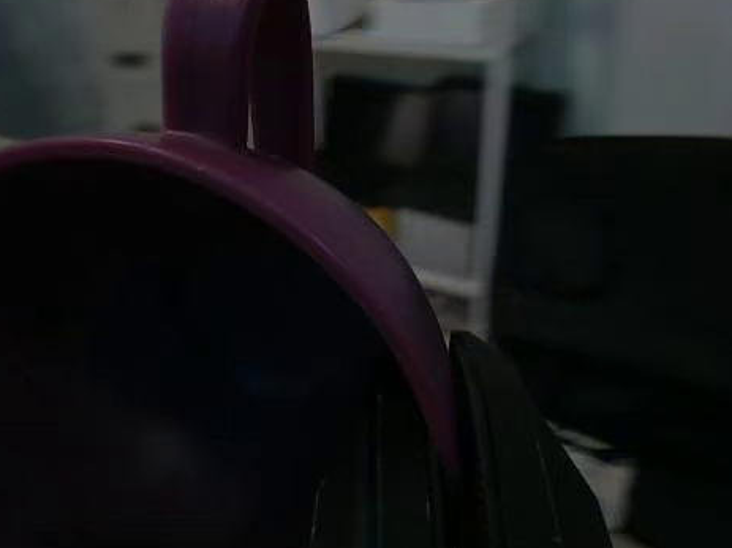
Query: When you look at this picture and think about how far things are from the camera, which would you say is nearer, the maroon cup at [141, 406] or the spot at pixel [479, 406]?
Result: The spot at pixel [479, 406]
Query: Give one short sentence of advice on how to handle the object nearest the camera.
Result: Grip it firmly by its rim or loop-shaped handle, and keep it steady in case there's something inside.
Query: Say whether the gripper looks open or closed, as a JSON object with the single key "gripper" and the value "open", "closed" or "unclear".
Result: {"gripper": "unclear"}
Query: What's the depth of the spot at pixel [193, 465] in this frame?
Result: 13.6 centimetres
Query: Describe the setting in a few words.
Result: A dim indoor room with white shelving
